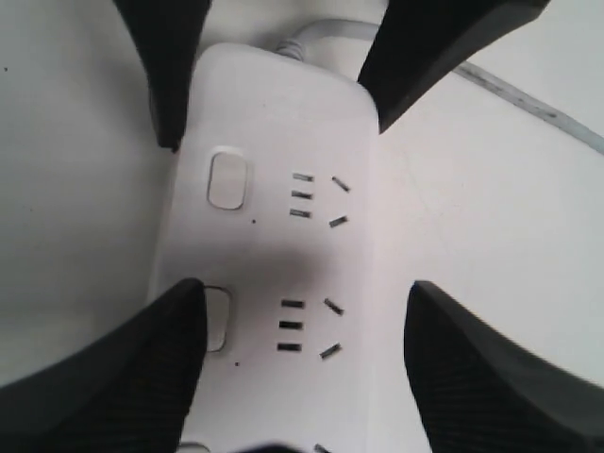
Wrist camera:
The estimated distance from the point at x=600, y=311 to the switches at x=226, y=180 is 19.8 cm.
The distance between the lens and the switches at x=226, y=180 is 14.2 cm.
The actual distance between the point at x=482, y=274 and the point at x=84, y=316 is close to 16.0 cm.
